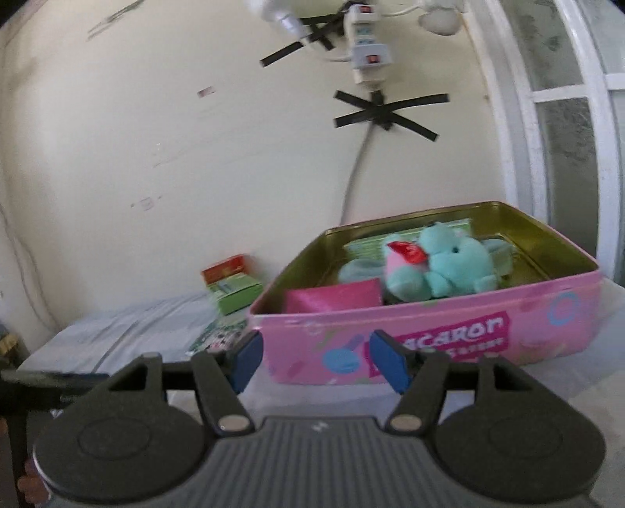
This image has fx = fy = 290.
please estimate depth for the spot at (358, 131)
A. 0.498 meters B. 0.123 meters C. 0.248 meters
A. 0.498 meters
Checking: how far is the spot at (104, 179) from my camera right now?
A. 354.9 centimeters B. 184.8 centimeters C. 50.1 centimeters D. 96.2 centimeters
C. 50.1 centimeters
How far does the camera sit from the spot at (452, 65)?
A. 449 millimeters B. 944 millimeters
A. 449 millimeters
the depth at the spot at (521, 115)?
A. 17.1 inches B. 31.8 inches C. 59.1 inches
A. 17.1 inches
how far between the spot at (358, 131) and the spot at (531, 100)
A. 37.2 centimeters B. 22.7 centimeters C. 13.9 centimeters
A. 37.2 centimeters
